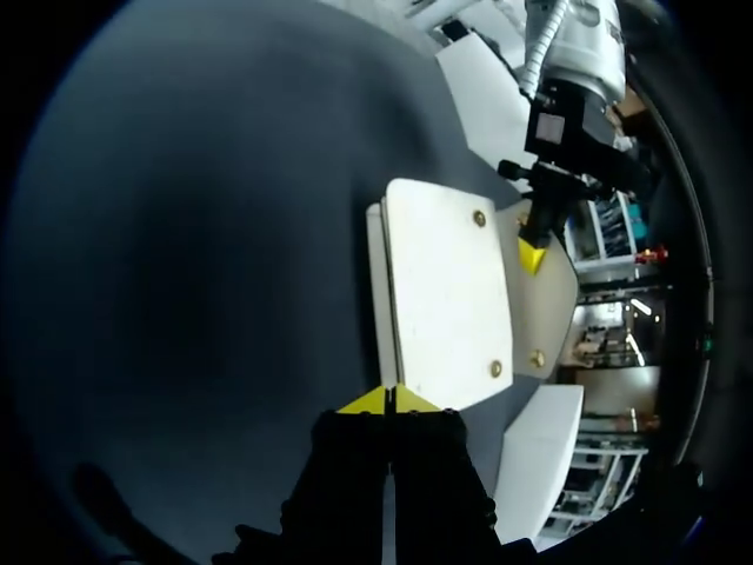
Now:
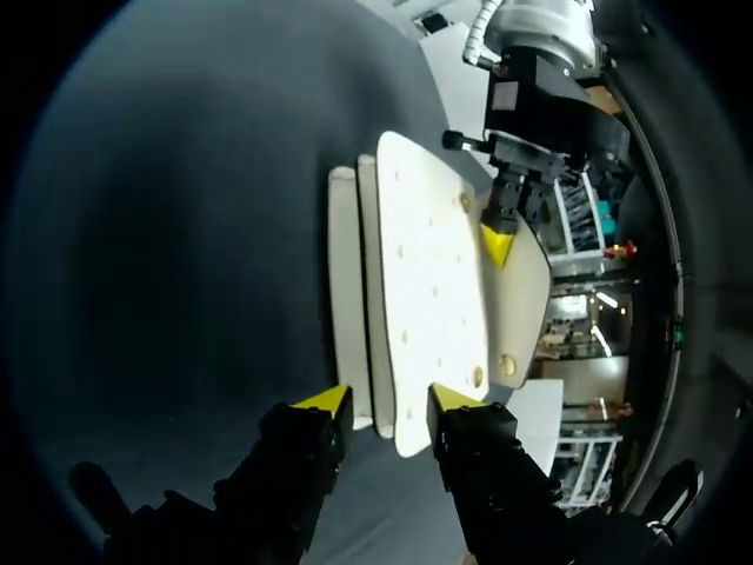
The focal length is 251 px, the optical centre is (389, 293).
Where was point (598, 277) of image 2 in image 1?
[630, 283]
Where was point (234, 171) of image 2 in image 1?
[273, 201]
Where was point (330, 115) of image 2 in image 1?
[348, 146]
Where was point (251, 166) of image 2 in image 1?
[285, 196]
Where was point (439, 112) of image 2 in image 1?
[457, 126]
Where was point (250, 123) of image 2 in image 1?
[282, 160]
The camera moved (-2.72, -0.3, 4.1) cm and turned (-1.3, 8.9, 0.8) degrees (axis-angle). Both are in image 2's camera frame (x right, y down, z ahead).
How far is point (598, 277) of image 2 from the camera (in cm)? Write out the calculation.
In image 1: (630, 283)
Lens distortion: too large to triangulate
Depth ≈ 173.4 cm
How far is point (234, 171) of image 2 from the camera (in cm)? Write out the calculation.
In image 1: (273, 201)
Lens distortion: too large to triangulate
Depth ≈ 11.4 cm
